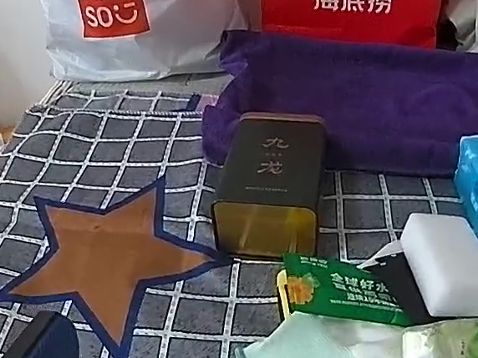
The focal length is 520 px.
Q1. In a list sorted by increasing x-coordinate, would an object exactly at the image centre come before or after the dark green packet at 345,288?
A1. Before.

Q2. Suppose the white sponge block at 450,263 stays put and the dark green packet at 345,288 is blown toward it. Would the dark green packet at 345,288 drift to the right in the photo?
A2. Yes.

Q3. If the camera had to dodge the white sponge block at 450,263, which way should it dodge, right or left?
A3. Left.

